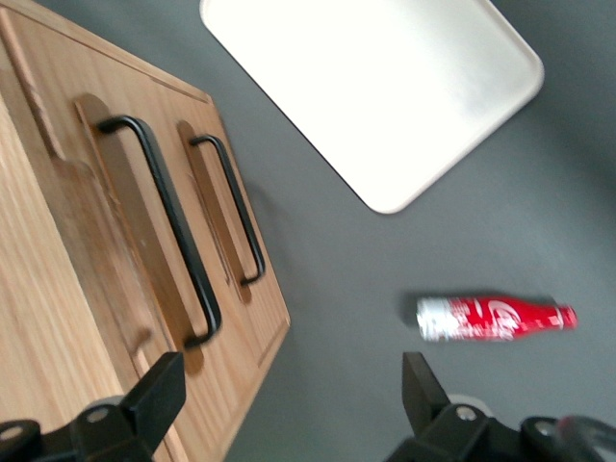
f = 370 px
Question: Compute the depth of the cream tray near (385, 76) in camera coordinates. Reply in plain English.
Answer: The image puts the cream tray near (385, 76) at a depth of 47.6 centimetres.

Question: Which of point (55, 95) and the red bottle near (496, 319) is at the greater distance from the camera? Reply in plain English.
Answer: Between point (55, 95) and the red bottle near (496, 319), the one lying at greater depth is the red bottle near (496, 319).

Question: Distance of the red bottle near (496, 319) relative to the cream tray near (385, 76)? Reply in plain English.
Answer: Straight-line distance, the cream tray near (385, 76) to the red bottle near (496, 319): 33.9 centimetres.

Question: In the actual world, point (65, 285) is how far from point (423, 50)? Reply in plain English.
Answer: In the real scene, point (65, 285) and point (423, 50) are separated by 46.0 centimetres, point to point.

